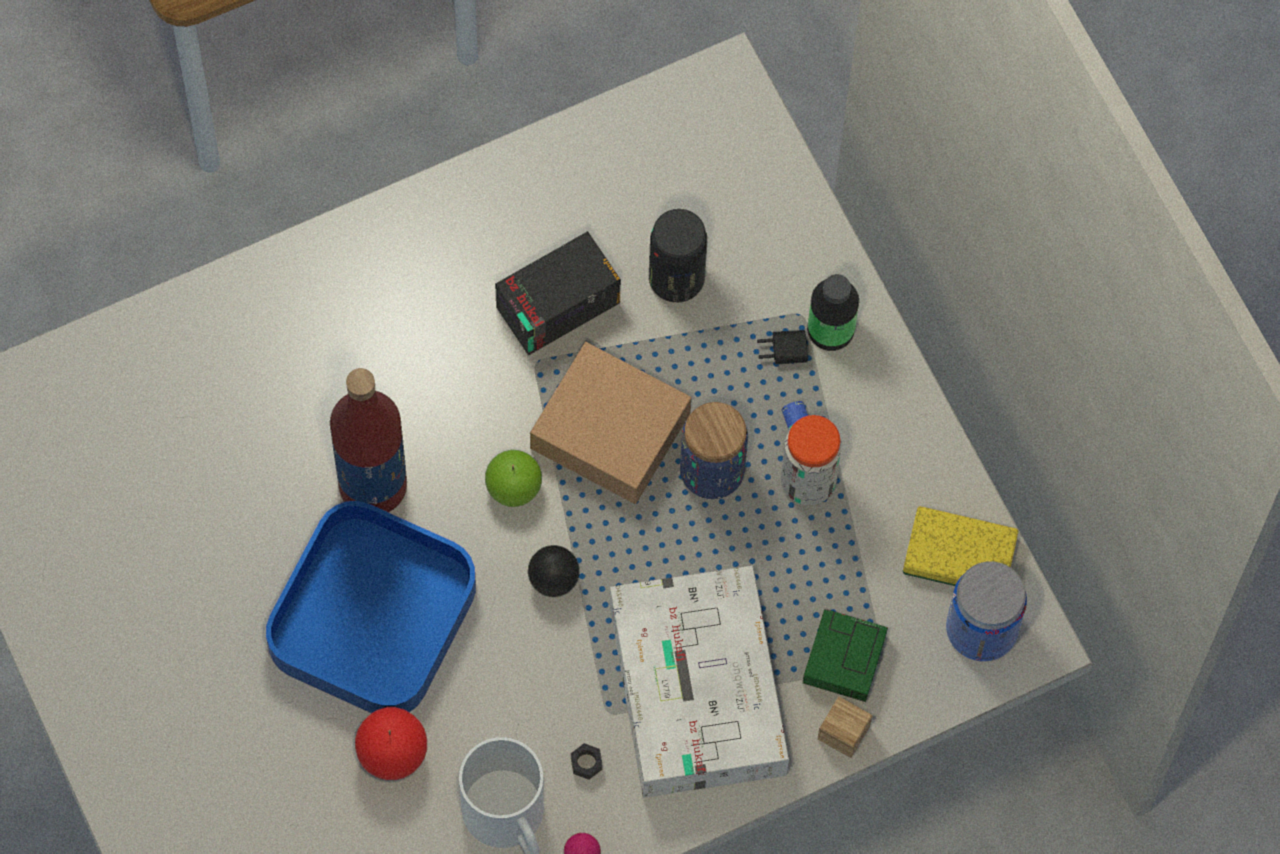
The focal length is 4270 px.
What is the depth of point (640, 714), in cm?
456.0
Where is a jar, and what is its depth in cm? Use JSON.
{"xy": [986, 611], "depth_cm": 454.8}
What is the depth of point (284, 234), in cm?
482.4
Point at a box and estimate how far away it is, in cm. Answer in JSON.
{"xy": [845, 655], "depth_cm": 461.9}
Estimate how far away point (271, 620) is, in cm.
460.9
